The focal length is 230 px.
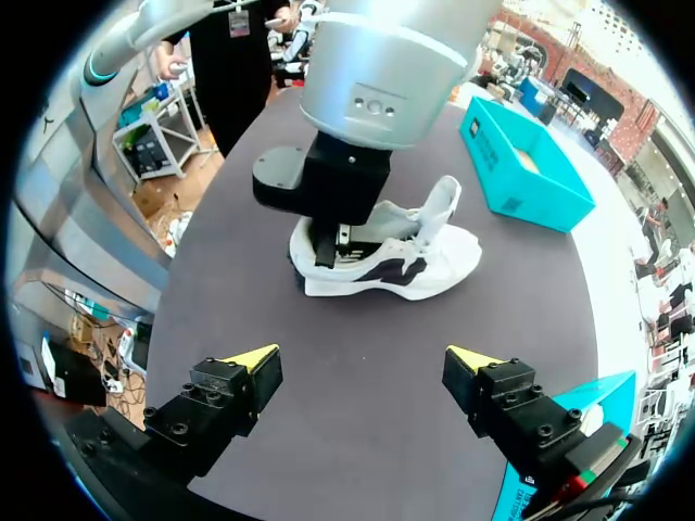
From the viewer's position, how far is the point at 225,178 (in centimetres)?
42.8

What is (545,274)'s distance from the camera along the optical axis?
388 millimetres

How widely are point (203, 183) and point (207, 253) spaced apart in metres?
1.561

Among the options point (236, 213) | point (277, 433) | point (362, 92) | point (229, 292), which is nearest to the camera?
point (362, 92)

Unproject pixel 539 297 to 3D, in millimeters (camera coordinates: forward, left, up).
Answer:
(361, -356, -63)

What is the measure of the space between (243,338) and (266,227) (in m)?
0.195

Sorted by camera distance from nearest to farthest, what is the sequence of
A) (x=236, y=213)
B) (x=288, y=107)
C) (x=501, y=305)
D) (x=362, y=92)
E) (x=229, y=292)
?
(x=362, y=92) < (x=229, y=292) < (x=501, y=305) < (x=236, y=213) < (x=288, y=107)

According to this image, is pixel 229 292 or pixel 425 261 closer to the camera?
pixel 425 261

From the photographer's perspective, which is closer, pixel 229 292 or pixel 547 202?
pixel 229 292

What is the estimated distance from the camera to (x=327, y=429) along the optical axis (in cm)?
25.0

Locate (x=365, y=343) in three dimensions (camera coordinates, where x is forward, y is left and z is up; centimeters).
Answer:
(30.9, -0.2, -10.8)

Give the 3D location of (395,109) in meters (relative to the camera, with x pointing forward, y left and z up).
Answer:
(0.104, -0.018, 0.087)

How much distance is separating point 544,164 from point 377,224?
0.674m

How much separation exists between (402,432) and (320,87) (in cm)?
37.7

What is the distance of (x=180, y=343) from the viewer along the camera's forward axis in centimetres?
27.0

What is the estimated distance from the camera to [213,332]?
0.946 feet

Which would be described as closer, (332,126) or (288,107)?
(332,126)

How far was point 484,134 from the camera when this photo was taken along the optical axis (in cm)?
44.3

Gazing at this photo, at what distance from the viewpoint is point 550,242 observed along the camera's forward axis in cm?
43.1

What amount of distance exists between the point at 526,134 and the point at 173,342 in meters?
1.072

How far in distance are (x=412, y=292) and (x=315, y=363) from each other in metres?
0.169

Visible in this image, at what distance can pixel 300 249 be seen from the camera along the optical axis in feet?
0.854

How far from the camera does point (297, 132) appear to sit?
1.690ft
